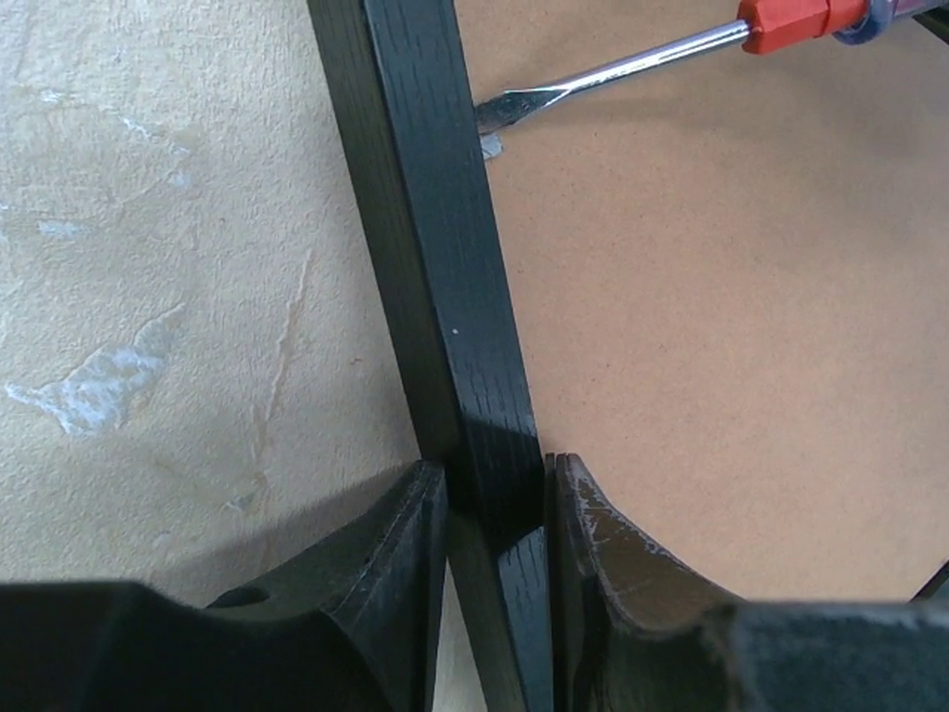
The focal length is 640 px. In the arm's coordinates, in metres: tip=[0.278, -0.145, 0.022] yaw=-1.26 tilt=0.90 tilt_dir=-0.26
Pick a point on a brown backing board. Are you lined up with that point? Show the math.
Brown backing board: at (797, 221)
Going straight down, the gripper lands at: (499, 470)
Offset right in the picture ≈ 0.114 m
Offset up in the picture ≈ 0.065 m
Picture right, in the arm's axes = (cos(yaw), sin(yaw)) = (cos(-1.26), sin(-1.26)) = (0.306, -0.952)
Picture up, in the arm's axes = (-sin(yaw), cos(yaw)) = (0.952, 0.306)
Move = offset right × picture right + offset up × picture up = 0.114 × (0.306, -0.952) + 0.065 × (0.952, 0.306) = (0.097, -0.089) m
Target = tip + move = (0.278, -0.145) + (0.097, -0.089) = (0.375, -0.234) m
Length of the move = √(0.097² + (-0.089)²) = 0.132 m
Lined up (within 0.02 m)? 0.132 ≥ 0.02, so no
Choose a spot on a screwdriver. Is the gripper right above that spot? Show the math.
Screwdriver: at (752, 33)
Going straight down, the gripper lands at: (499, 470)
Offset right in the picture ≈ 0.039 m
Offset up in the picture ≈ 0.096 m
Picture right, in the arm's axes = (cos(yaw), sin(yaw)) = (cos(-1.26), sin(-1.26)) = (0.306, -0.952)
Picture up, in the arm's axes = (-sin(yaw), cos(yaw)) = (0.952, 0.306)
Move = offset right × picture right + offset up × picture up = 0.039 × (0.306, -0.952) + 0.096 × (0.952, 0.306) = (0.103, -0.008) m
Target = tip + move = (0.278, -0.145) + (0.103, -0.008) = (0.381, -0.153) m
Length of the move = √(0.103² + (-0.008)²) = 0.103 m
Lined up (within 0.02 m)? 0.103 ≥ 0.02, so no
